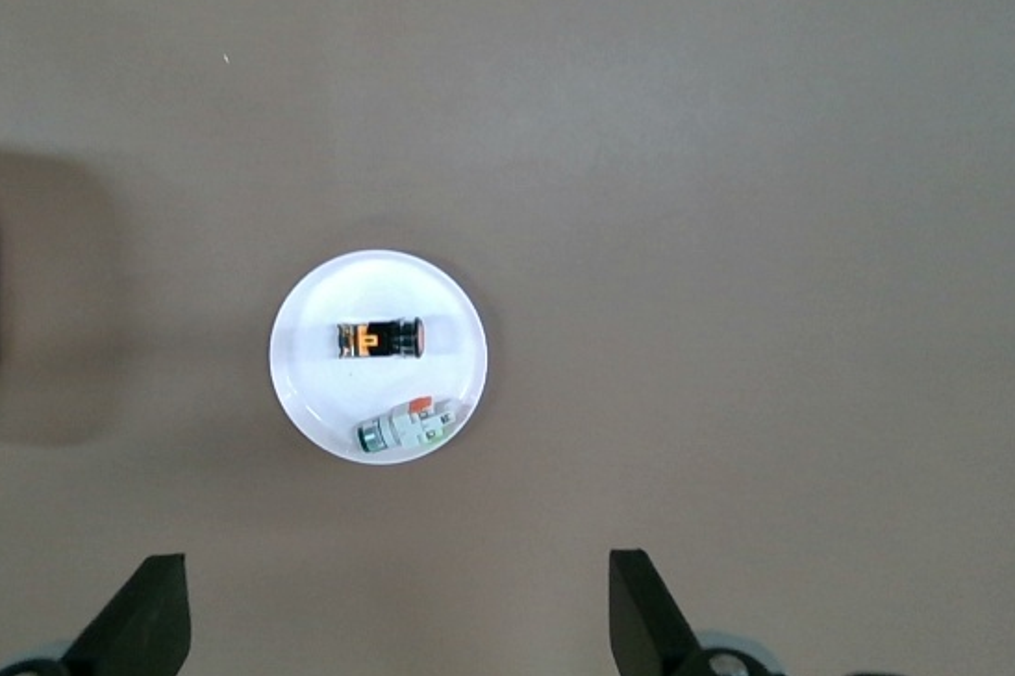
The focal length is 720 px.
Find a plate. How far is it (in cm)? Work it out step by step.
Position in the image: (326, 393)
Opposite edges: (271, 357), (486, 357)
Span in pixels = 486 - 271 = 215 px
Physical span: about 18.3 cm
Depth = focal length * physical span / span in pixels = 720 * 18.3 / 215 = 61.3 cm
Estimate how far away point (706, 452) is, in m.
0.628
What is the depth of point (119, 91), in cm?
59.8
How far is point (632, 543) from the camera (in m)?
0.642
